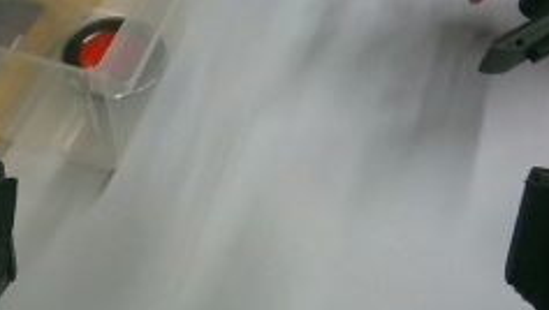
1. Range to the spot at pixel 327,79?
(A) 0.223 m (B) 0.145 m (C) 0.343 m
C
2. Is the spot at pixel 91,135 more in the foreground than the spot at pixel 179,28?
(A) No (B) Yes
B
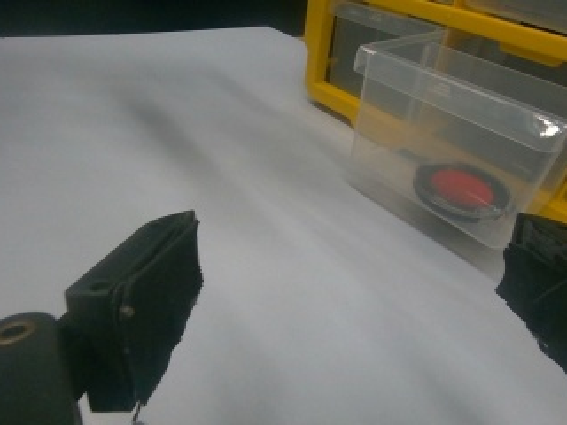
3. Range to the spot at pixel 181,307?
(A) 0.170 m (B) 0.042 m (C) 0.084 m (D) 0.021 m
C
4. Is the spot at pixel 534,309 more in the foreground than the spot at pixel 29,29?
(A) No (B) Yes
B
